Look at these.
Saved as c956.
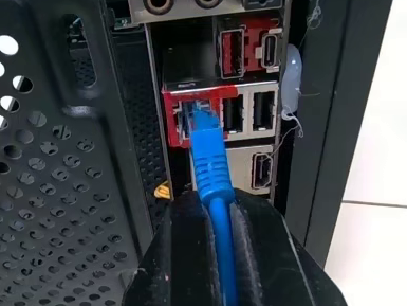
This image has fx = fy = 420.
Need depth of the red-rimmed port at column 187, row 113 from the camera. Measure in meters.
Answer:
0.116 m
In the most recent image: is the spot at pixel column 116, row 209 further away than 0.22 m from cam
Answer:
no
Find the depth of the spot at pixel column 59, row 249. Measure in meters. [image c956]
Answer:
0.147 m
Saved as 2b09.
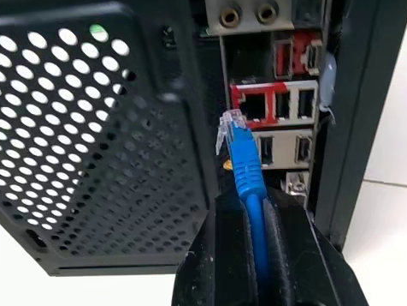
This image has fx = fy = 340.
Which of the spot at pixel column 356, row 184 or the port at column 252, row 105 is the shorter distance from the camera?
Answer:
the port at column 252, row 105
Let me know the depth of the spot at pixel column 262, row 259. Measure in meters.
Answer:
0.069 m
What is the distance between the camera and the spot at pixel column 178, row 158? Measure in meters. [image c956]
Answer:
0.130 m
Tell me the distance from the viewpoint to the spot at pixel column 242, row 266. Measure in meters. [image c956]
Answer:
0.068 m
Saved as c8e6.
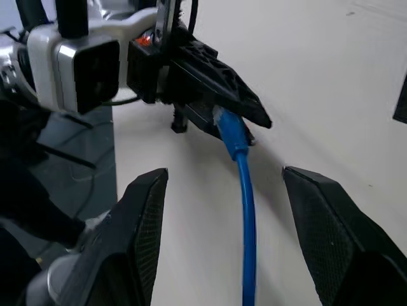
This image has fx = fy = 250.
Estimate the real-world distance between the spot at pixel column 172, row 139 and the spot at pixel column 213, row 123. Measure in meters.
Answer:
0.110 m
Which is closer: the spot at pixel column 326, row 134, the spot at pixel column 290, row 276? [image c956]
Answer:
the spot at pixel column 290, row 276
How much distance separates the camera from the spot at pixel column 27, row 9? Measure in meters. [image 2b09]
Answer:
0.108 m
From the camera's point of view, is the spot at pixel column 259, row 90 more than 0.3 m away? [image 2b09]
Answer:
no
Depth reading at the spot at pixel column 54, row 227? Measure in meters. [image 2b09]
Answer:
0.186 m
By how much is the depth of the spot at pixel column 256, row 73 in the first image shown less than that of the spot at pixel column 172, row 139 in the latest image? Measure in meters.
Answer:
0.156 m
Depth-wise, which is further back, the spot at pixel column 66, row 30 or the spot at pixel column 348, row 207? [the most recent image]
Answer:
the spot at pixel column 66, row 30
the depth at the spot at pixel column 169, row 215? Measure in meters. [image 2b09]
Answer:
0.178 m
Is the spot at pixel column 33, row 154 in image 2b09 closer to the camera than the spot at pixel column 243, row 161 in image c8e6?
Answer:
no
